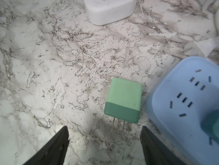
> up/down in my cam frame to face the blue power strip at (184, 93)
It's up.
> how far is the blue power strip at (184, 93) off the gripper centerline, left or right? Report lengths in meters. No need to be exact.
It's 0.09 m to the right.
